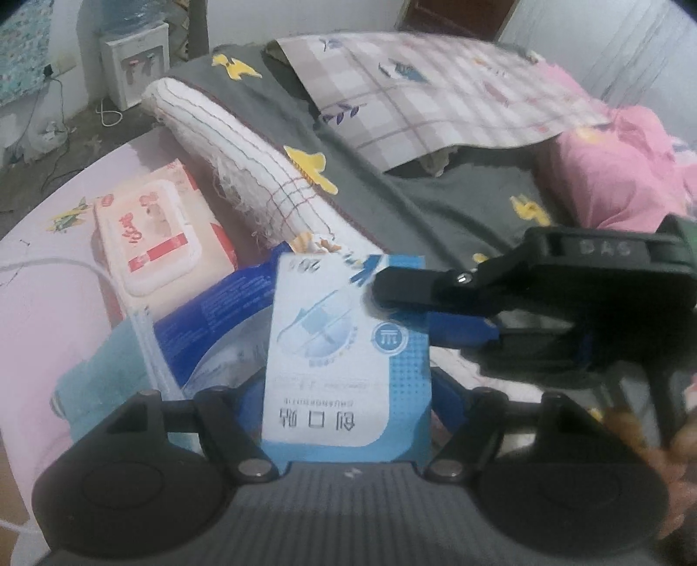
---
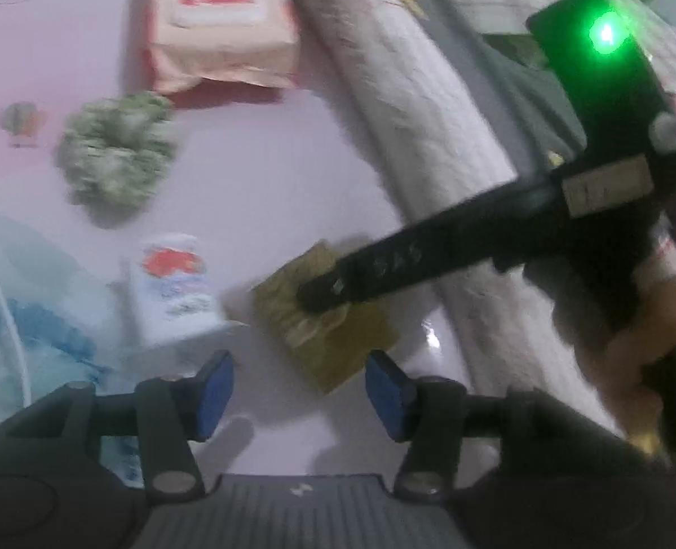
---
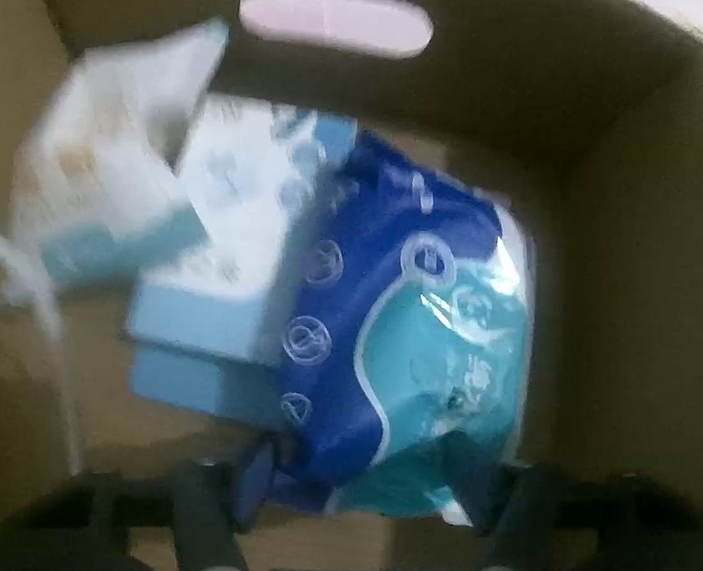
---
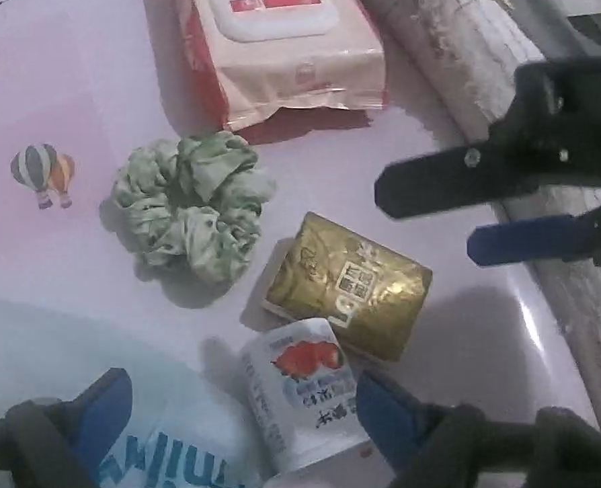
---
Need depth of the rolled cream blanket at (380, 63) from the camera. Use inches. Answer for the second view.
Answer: 11.0 inches
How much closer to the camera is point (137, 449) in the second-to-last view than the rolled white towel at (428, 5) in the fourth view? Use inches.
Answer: 4.5 inches
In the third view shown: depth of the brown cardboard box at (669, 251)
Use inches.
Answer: 5.3 inches
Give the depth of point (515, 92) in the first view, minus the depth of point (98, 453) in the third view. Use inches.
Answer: 11.8 inches
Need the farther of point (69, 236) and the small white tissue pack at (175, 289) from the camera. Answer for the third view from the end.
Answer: Point (69, 236)
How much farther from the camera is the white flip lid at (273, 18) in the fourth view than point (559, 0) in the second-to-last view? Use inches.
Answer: 5.8 inches
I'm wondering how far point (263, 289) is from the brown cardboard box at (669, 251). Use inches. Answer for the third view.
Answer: 5.8 inches
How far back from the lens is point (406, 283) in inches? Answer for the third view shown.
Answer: 5.2 inches
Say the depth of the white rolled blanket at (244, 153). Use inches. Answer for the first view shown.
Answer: 9.8 inches
